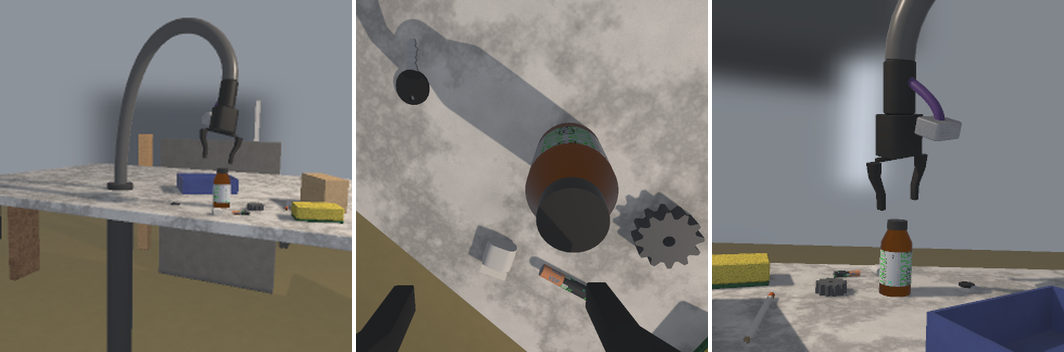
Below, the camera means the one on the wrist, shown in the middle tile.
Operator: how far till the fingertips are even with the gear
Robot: 93 mm
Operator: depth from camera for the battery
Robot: 251 mm
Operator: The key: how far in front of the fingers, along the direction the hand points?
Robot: 125 mm
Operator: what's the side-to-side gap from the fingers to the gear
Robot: 114 mm to the right
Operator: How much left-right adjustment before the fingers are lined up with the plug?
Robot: 1 mm to the left
